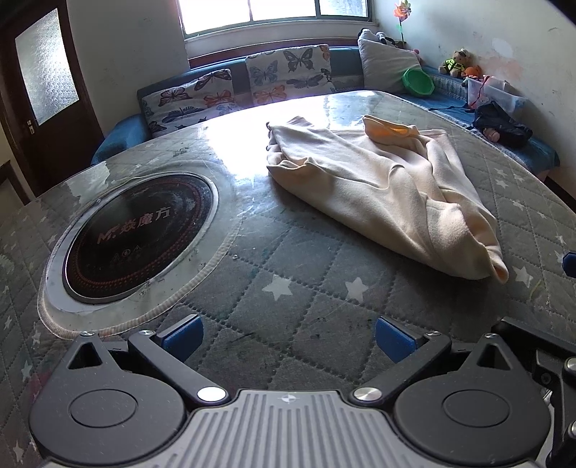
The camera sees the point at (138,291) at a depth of 8.9 inches.
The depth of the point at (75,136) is 58.7 inches.
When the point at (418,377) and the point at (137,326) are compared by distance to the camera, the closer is the point at (418,377).
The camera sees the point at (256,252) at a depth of 9.1 inches.
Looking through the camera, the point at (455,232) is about 6.1 inches away.
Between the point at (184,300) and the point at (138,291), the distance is 2.4 inches.
